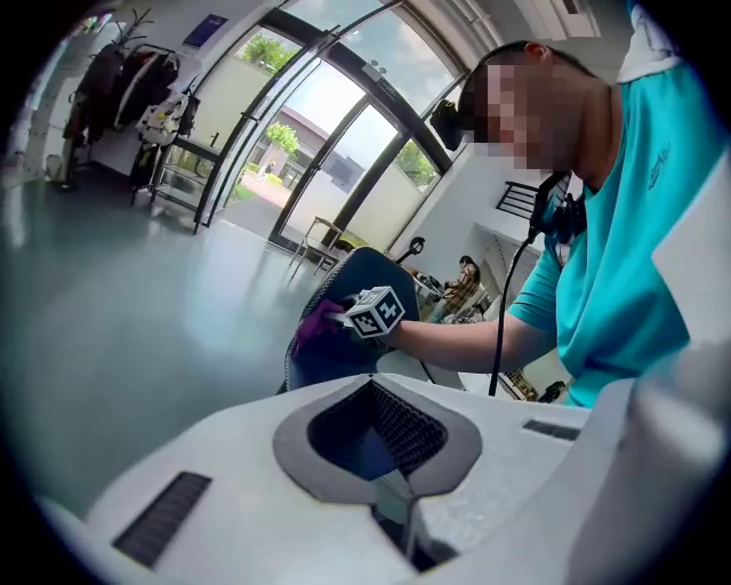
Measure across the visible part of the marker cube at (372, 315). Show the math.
Actual span: about 10.4 cm
Edge pixels: (354, 327), (399, 299)
Apparent span = sqrt((399 - 354)^2 + (327 - 299)^2) = 53 px
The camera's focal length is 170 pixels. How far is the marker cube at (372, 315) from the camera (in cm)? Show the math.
Distance from the camera = focal length * actual span / apparent span = 170 * 10.4 / 53 = 33.4 cm
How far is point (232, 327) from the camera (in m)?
0.897
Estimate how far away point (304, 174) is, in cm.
190.4
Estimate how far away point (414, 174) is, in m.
2.460
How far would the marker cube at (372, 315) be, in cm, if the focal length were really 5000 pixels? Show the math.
Distance from the camera = focal length * actual span / apparent span = 5000 * 10.4 / 53 = 981.1 cm
